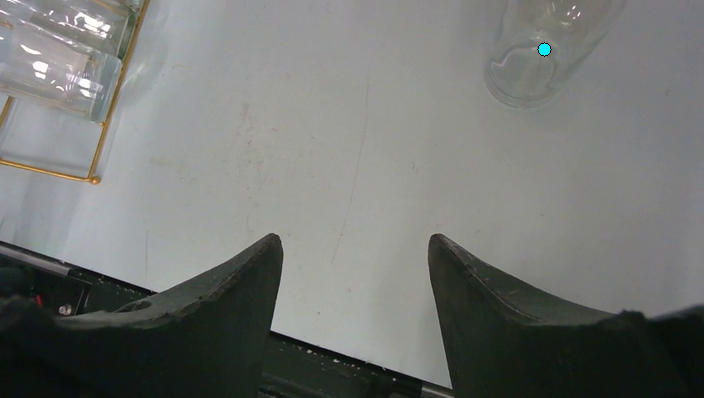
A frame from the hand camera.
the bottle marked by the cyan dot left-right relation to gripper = right
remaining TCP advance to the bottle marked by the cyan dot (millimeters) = 328
